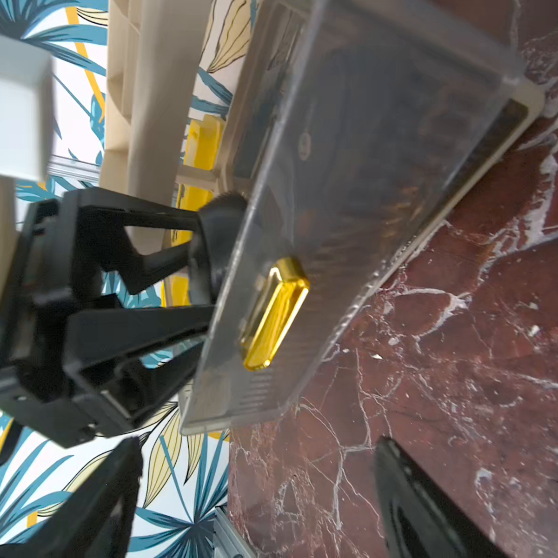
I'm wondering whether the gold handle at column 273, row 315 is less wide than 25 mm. yes
